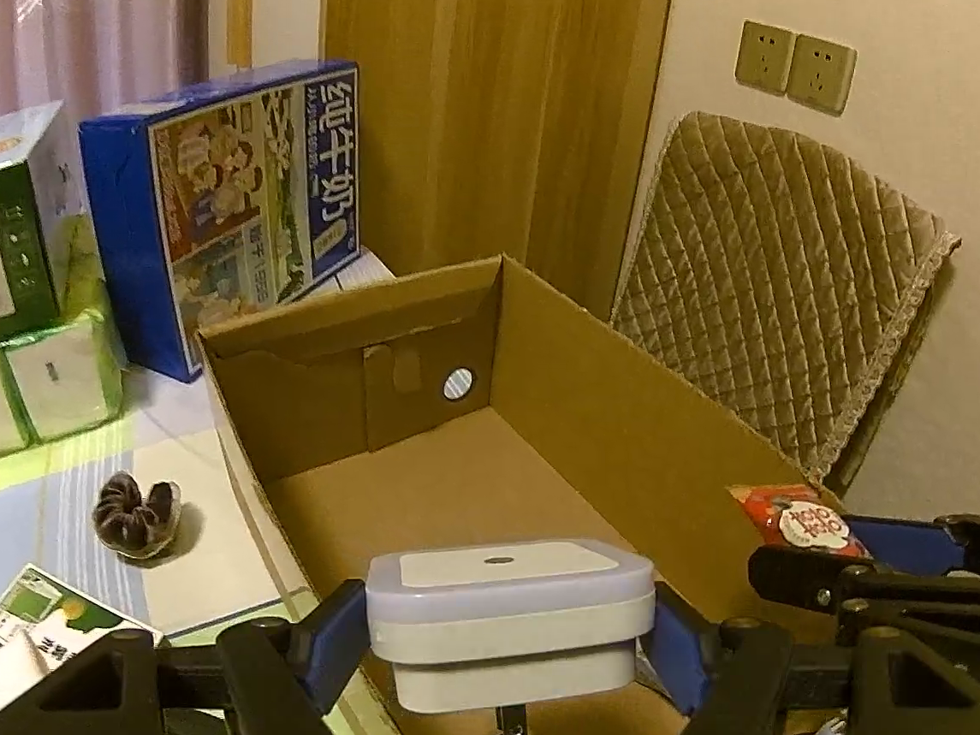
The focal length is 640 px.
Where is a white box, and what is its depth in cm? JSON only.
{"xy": [541, 619], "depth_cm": 12.3}
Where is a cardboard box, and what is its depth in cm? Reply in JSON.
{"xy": [222, 190], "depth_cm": 45.5}
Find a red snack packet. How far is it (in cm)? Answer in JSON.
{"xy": [788, 514], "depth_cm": 22.0}
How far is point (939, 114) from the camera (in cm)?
52.1
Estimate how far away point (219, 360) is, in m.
0.341
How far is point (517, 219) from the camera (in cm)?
85.8
